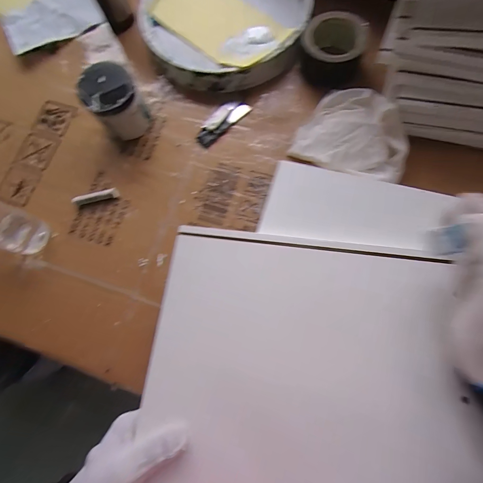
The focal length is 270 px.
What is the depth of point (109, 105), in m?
0.39
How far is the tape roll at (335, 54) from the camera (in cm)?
42.3
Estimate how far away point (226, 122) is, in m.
0.43
